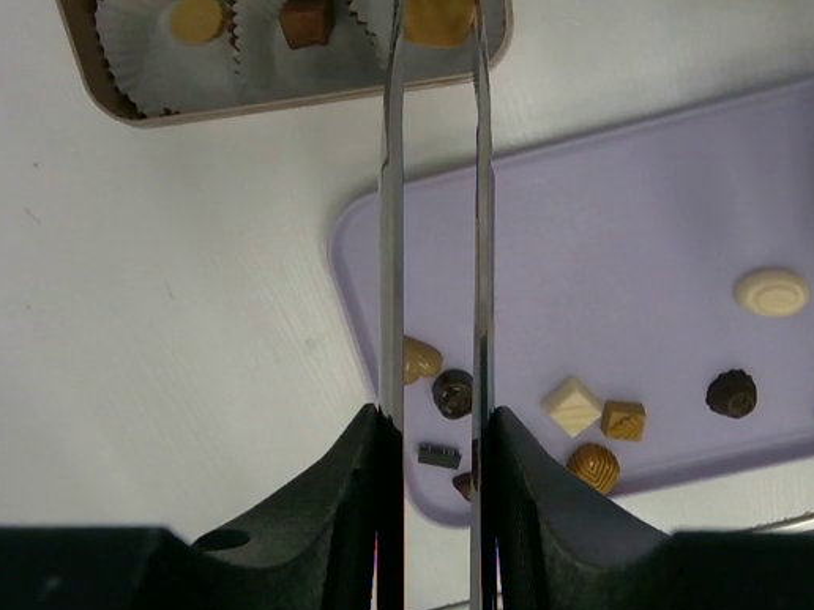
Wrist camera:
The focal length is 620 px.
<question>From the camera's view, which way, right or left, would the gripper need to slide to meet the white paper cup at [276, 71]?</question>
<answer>left</answer>
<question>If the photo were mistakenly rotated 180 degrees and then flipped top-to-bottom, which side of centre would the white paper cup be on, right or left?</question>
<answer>right</answer>
